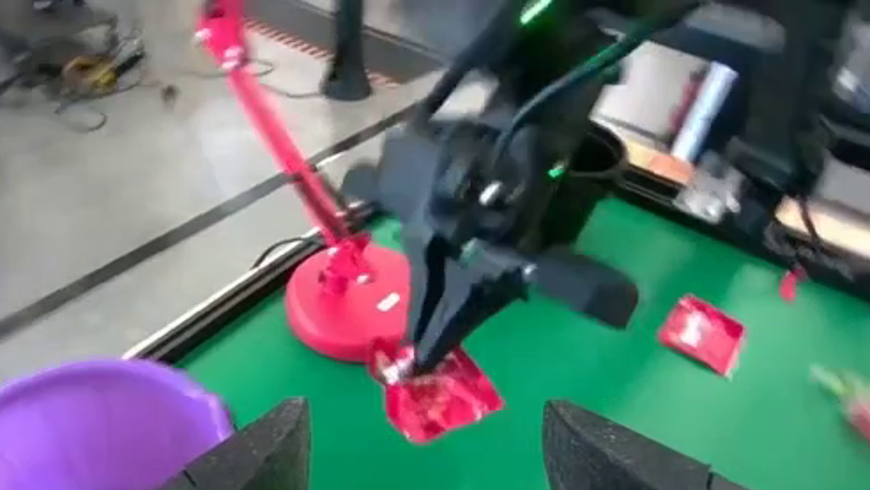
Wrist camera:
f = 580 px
Query: Horizontal alignment with the red packet located at (x=439, y=400) requires moving which way, left or right?
Result: right
Query: Along the line the hand is pointing, how far ahead of the fingertips does the red packet located at (x=439, y=400) lie in centimeters?
Result: 19.9
